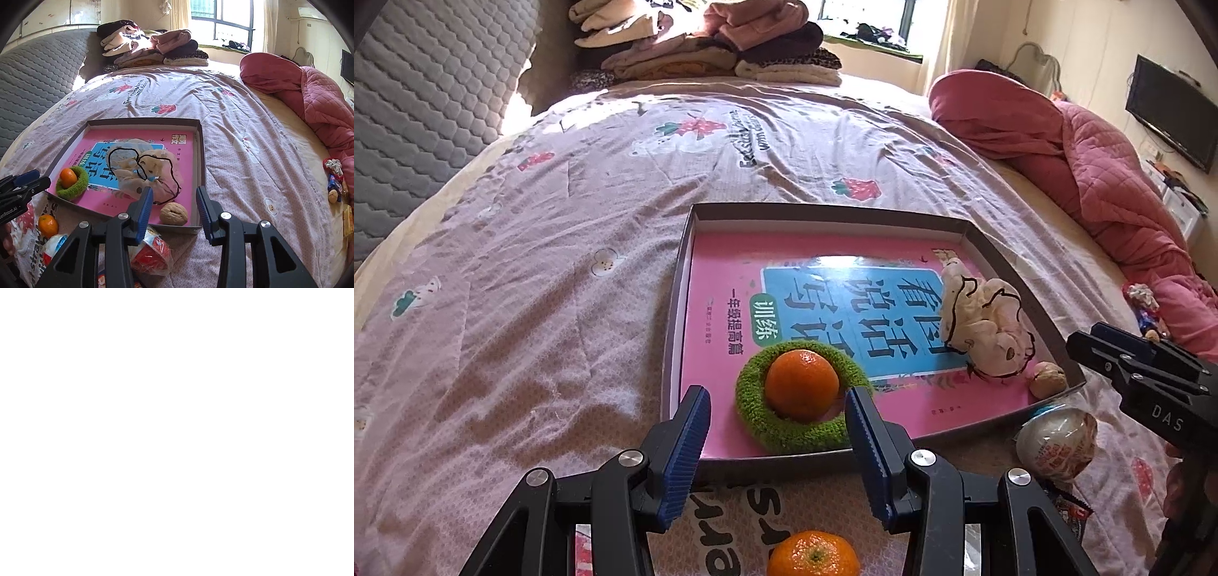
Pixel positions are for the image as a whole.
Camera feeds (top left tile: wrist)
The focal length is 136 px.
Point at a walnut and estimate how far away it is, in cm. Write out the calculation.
Location: (174, 214)
Endpoints: (159, 212), (187, 214)
Apparent span = √((187 − 159)² + (214 − 212)²) = 28 px
Actual span ≈ 3.2 cm
Depth = focal length × actual span ÷ apparent span = 136 × 3.2 ÷ 28 = 15.5 cm
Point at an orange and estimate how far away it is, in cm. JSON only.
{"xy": [68, 177], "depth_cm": 17.6}
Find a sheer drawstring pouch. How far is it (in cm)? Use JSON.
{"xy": [146, 170], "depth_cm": 18.0}
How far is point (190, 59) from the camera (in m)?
0.925
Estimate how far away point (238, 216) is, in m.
0.162
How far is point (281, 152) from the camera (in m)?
0.242
